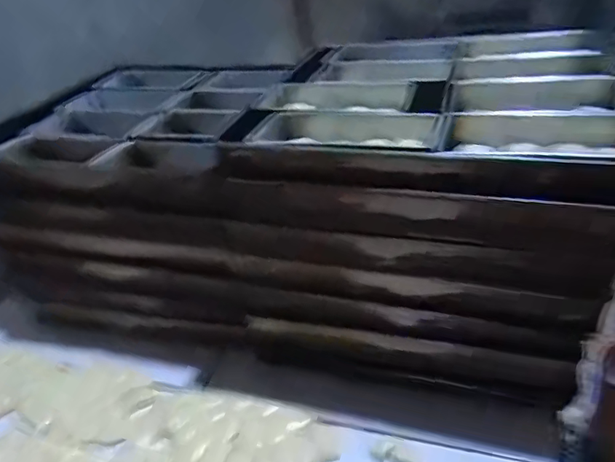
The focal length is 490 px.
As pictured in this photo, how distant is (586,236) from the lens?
0.472 meters

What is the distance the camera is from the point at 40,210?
77.1cm

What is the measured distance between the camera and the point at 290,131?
0.645m

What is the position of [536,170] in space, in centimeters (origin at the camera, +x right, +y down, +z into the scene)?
(21.7, -5.8, 45.8)

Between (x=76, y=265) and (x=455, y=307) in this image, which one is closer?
(x=455, y=307)

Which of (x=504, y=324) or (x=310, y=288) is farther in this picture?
(x=310, y=288)

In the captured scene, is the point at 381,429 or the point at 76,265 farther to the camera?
the point at 76,265

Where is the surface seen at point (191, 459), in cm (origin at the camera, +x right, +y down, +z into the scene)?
(-15.5, 30.6, 66.8)

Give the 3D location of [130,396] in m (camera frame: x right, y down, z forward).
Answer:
(-0.273, 0.256, 0.777)

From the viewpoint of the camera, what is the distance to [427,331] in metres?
0.630

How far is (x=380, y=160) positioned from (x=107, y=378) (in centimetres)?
59.1

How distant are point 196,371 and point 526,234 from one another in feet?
1.814

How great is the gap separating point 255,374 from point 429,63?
56.3cm

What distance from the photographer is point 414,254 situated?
55.2cm

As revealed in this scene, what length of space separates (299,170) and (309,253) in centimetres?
11.2

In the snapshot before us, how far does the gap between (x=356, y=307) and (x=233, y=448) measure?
25.3 centimetres

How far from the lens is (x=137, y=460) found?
2.211ft

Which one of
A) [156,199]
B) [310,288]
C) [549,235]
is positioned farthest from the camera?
[156,199]

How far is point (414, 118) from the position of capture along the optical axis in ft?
1.939

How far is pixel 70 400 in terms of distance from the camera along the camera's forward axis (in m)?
0.798

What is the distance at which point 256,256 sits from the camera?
646 millimetres

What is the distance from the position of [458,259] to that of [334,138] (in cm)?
21.2

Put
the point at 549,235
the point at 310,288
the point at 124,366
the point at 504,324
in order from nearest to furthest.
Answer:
1. the point at 549,235
2. the point at 504,324
3. the point at 310,288
4. the point at 124,366
